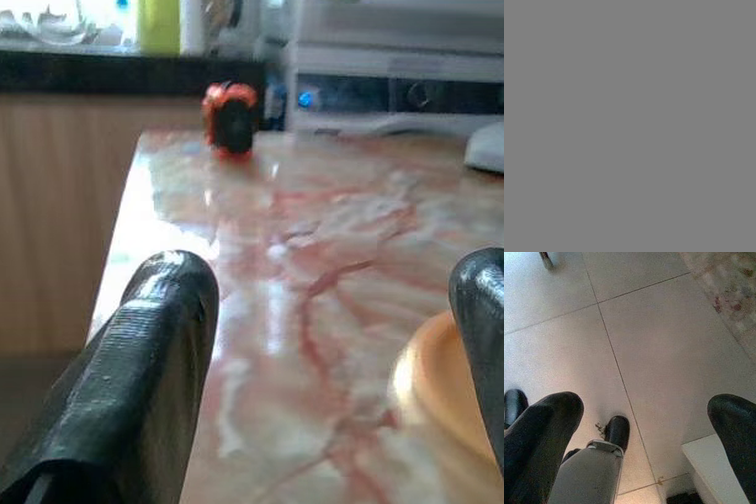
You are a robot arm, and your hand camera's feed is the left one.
Q: how far apart the point at (288, 179) and the point at (357, 389)
Report lengths in metres.
A: 0.396
Q: Distance of the point at (297, 235) from the lens (metres)?
A: 0.454
Q: Am I right that the point at (389, 252) is closer to the camera than the point at (414, 497), or not? Write 1 for yes and 0 for no.
A: 0
Q: The point at (474, 311) and the point at (357, 389): how much farther off is the second one (metres)?
A: 0.170
Q: what depth is the point at (288, 179) at
Report lengths in metres.
A: 0.620
Q: I want to know how far the point at (319, 215) is from the camera. Report lengths in metres.
A: 0.505
Q: How far from the point at (474, 311) is the point at (414, 497) (metres)?
A: 0.143
